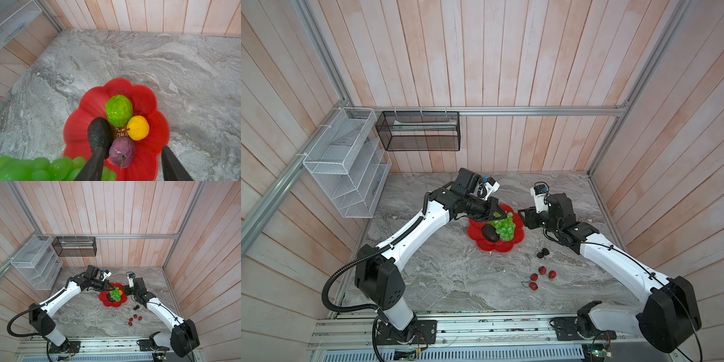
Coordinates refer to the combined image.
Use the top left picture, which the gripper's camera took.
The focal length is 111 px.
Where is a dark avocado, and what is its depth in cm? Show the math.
Location: (99, 132)
Edges: (88, 141), (112, 135)
Apparent size = sqrt((112 - 88)**2 + (141 - 135)**2) = 25 px
True size ~ 5.5 cm
Depth = focal length * true size / apparent size = 111 * 5.5 / 25 = 24.4 cm
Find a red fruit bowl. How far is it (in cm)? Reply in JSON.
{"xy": [143, 163], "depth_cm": 22.8}
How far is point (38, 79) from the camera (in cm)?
49.7
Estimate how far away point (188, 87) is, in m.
0.31
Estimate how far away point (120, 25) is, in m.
0.53
